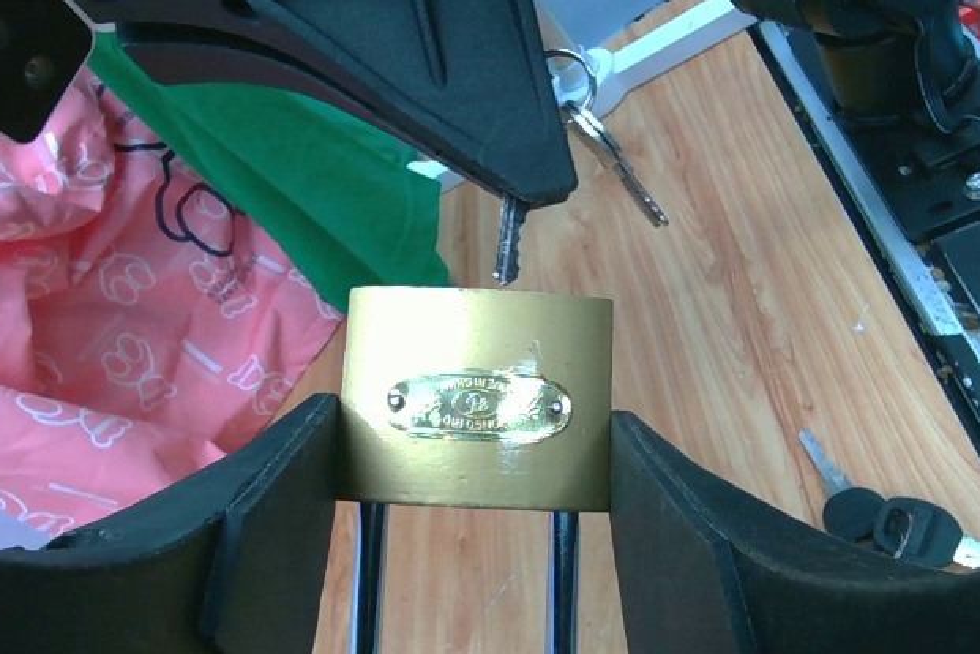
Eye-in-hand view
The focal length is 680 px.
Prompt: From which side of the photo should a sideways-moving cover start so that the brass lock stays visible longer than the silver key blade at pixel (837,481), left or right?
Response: right

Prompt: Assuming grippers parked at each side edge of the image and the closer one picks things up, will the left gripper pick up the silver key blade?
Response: no

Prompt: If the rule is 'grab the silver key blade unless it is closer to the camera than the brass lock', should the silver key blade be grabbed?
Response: yes

